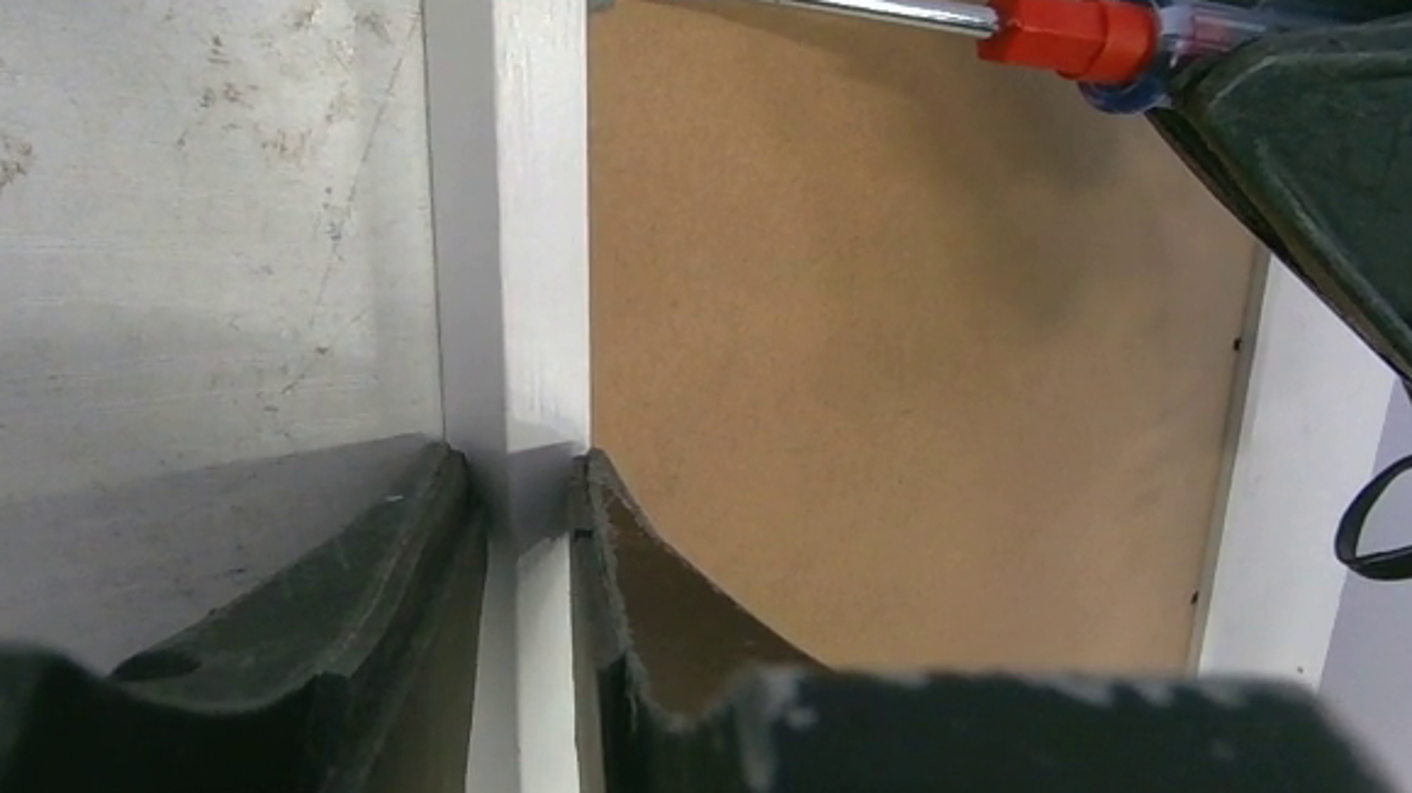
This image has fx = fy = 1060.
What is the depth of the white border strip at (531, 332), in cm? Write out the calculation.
True size ~ 2.1 cm
Opposite edges: (441, 333), (587, 332)
Apparent size = sqrt((587 - 441)**2 + (333 - 332)**2) = 146 px
Distance from the camera = focal length * true size / apparent size = 1060 * 2.1 / 146 = 15.2 cm
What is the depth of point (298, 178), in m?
0.129
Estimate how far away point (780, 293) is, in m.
0.189
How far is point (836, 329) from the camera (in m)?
0.203
